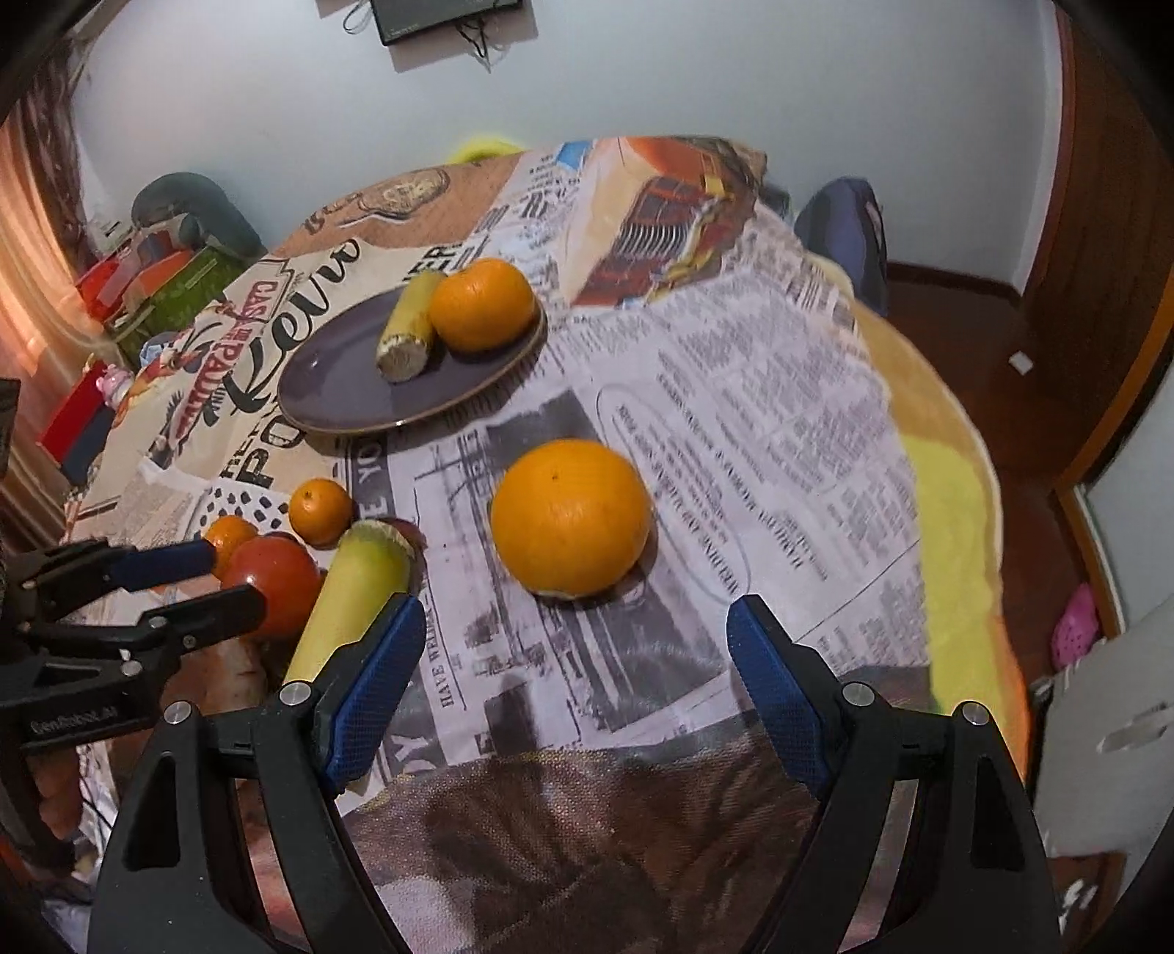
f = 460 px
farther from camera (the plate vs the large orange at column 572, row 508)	the plate
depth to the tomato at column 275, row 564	159 millimeters
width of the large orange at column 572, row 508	60 millimeters
